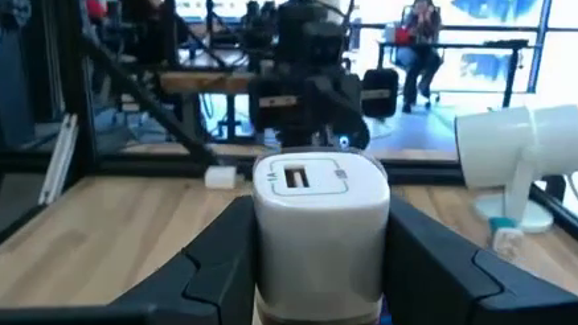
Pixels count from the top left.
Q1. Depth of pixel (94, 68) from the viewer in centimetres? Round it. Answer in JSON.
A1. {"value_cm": 68}

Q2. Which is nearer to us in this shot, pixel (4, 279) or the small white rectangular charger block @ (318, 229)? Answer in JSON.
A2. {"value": "small white rectangular charger block @ (318, 229)"}

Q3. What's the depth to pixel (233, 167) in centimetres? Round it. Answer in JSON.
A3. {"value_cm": 72}

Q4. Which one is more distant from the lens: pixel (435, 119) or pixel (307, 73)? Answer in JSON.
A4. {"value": "pixel (435, 119)"}

